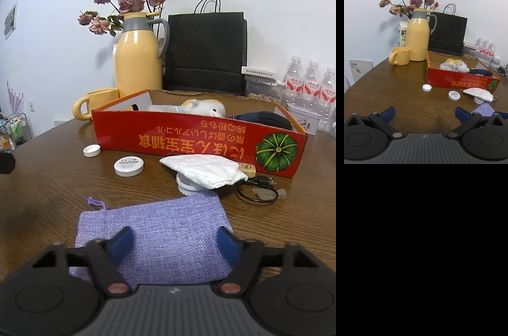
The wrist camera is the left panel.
From the camera, how far is the spot at 220,199?
Close to 202mm.
What's the z-distance of the brown table located at 32,207 from the camera?
Around 196mm.
Of the two, the white bottle cap located at 91,151 and the white cloth located at 205,167, which is closest to the camera?
Pretty sure it's the white cloth.
Answer this for the image: the flat purple drawstring pouch located at 153,222 closer to the camera than the round white tin located at 128,166? Write 1 for yes and 0 for no.
1
Please compare the spot at 164,202 and the red cardboard box located at 201,140 and say which is nearer to the camera.
The spot at 164,202 is in front.
Is distance camera to the spot at 52,201 smaller than 300mm? Write 1 for yes and 0 for no.
1
Measure how much further back the spot at 102,53 is relative to the spot at 176,39.
258mm, approximately.
Distance from camera: which is greater, the spot at 29,150 or the spot at 227,140?
the spot at 29,150
